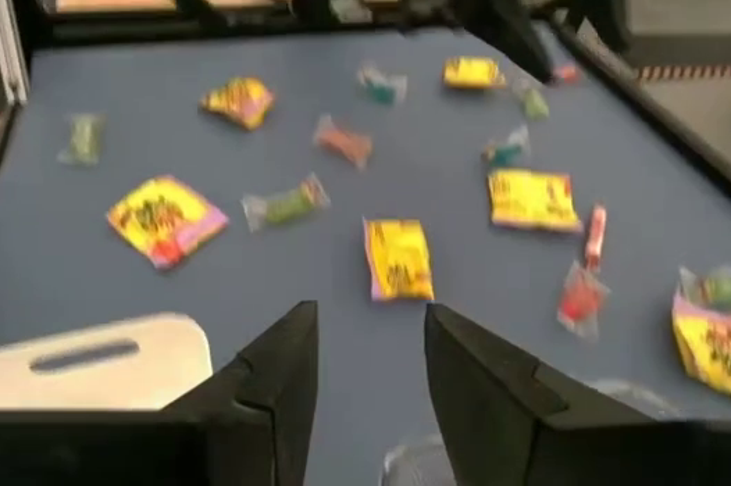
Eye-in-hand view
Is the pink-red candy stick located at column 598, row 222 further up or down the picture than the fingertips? up
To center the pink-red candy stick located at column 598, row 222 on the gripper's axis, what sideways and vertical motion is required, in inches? right 9.4 inches / down 3.0 inches
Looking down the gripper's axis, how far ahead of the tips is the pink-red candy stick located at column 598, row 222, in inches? 12.1 inches
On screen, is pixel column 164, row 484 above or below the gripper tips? below
